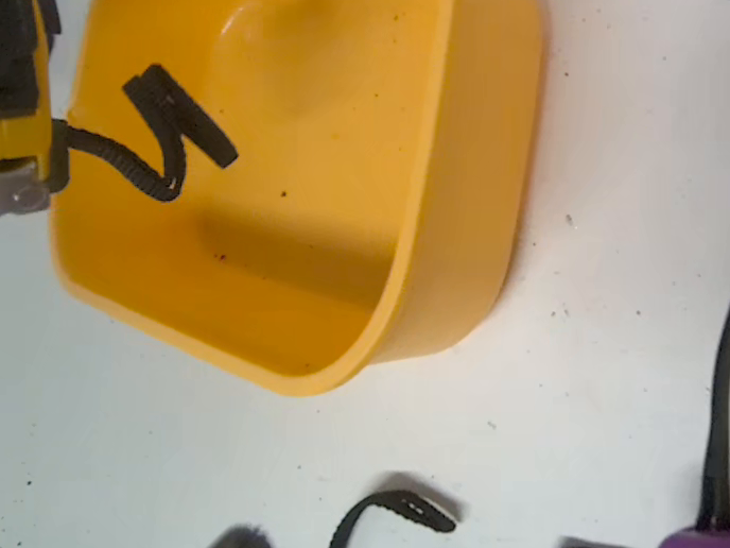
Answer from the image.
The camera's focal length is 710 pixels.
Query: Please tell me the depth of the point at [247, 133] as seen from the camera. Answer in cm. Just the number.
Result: 38.4
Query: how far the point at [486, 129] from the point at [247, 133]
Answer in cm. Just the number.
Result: 19.2
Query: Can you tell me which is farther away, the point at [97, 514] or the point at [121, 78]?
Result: point at [97, 514]
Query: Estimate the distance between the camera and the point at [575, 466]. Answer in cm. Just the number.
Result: 23.1
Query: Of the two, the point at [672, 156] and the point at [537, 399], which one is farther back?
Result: point at [537, 399]
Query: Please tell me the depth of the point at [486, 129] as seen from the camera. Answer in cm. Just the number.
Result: 21.9
